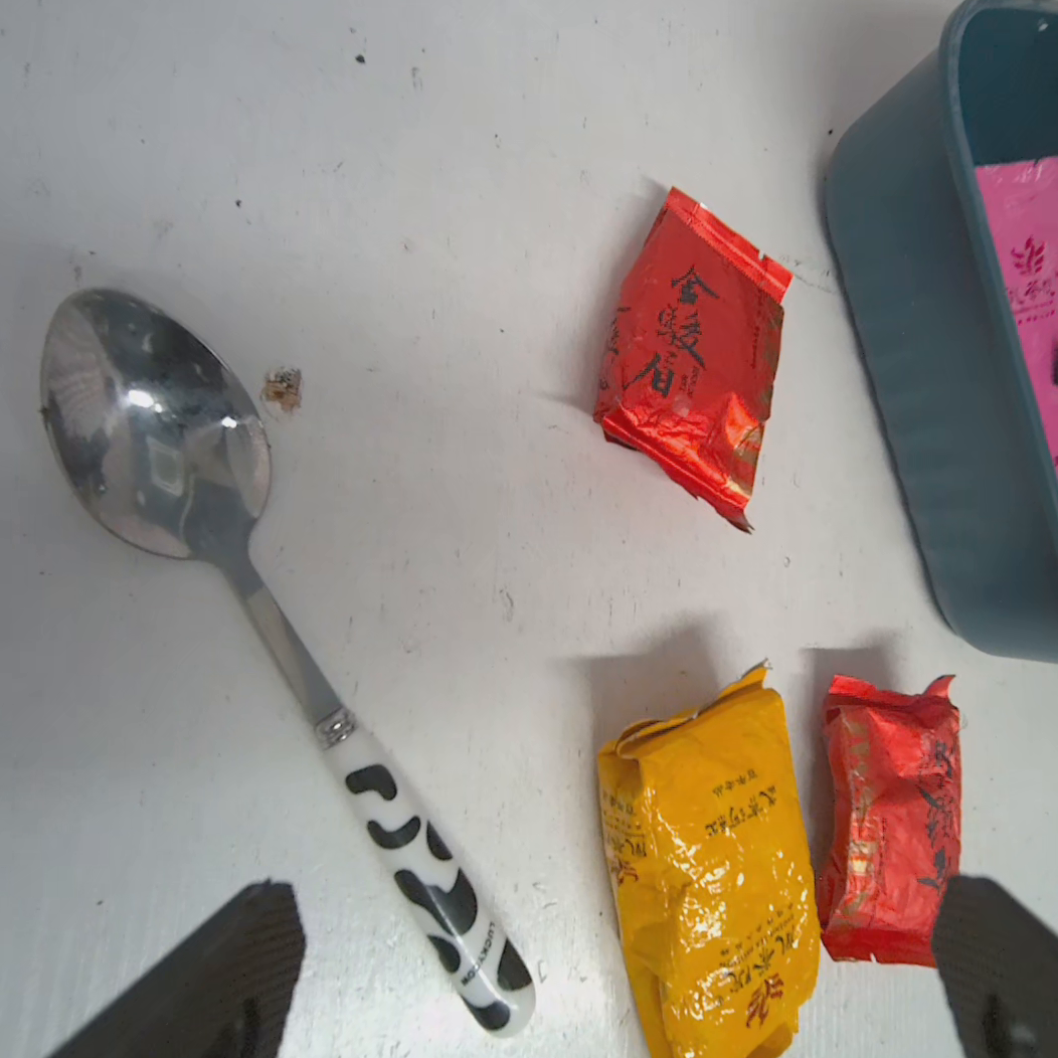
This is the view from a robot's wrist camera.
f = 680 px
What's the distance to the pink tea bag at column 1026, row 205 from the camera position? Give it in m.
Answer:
Roughly 0.279 metres
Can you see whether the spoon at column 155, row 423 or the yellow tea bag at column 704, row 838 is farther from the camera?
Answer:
The yellow tea bag
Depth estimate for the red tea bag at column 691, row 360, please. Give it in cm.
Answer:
Roughly 20.4 centimetres
